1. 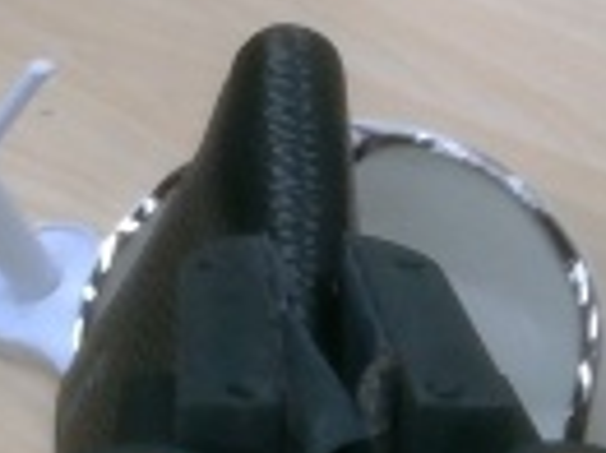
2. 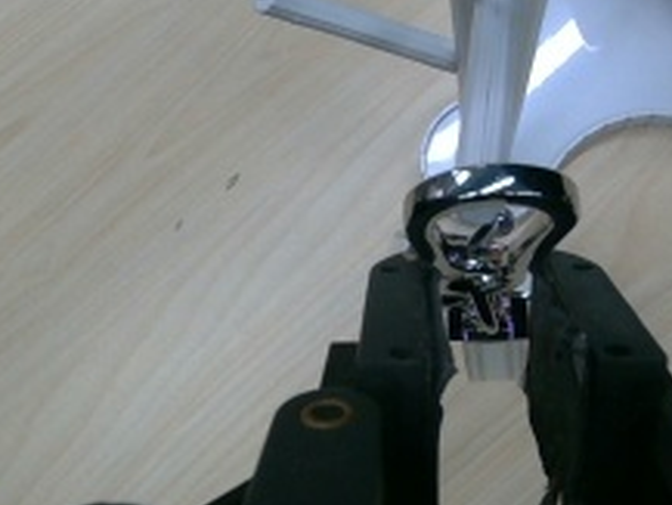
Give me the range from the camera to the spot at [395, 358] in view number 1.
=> approximately 8.6 cm
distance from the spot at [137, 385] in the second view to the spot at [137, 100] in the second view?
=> approximately 13.9 cm
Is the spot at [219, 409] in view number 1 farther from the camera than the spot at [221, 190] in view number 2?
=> no
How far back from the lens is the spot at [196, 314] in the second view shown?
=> approximately 32.9 cm
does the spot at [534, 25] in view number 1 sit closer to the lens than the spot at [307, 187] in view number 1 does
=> no
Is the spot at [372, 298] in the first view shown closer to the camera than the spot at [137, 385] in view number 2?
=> yes
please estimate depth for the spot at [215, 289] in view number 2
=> approximately 32.8 cm
